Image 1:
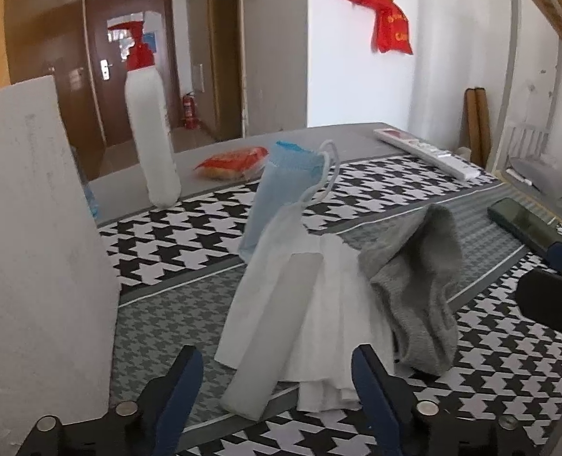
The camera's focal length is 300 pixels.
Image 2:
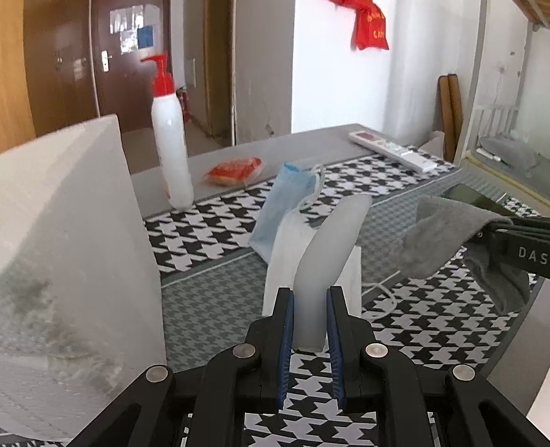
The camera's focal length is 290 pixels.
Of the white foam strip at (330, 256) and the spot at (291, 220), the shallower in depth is the white foam strip at (330, 256).
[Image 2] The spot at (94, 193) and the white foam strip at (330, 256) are 0.124 m apart.
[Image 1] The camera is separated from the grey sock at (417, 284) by 0.168 m.
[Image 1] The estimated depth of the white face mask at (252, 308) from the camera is 0.163 m.
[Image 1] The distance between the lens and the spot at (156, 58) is 2.904 m.
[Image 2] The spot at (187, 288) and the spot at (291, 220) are 0.119 m apart.
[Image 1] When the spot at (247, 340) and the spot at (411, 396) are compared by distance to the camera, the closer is the spot at (411, 396).
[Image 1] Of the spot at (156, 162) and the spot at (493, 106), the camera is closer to the spot at (156, 162).
